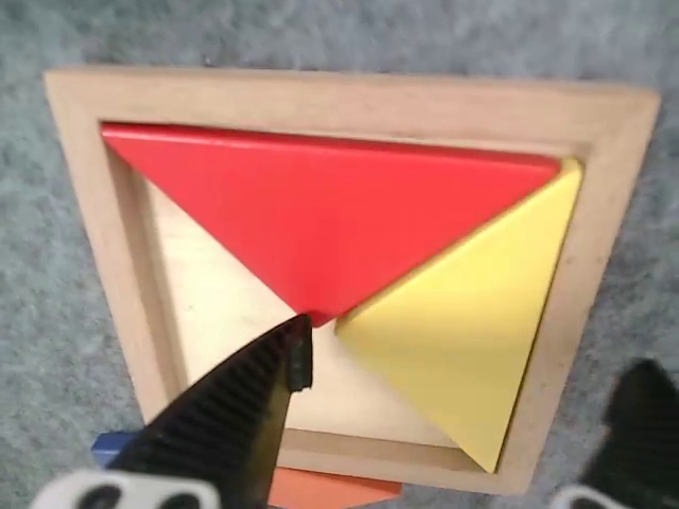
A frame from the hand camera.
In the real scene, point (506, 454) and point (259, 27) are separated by 0.137 meters, point to point.
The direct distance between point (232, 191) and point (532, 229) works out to 0.069 meters.
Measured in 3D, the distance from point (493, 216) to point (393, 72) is 0.039 meters.
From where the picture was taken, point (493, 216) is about 0.109 meters away.
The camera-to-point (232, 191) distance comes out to 0.114 meters.
